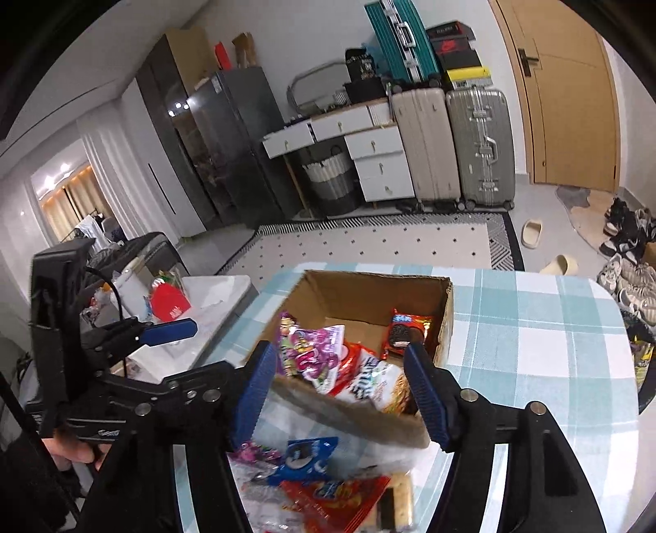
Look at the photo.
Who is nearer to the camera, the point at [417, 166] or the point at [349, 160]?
The point at [417, 166].
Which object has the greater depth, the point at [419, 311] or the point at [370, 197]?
The point at [370, 197].
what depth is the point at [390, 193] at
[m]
1.58 meters.
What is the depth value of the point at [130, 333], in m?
0.16 meters.
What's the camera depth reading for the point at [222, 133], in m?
1.68 meters.
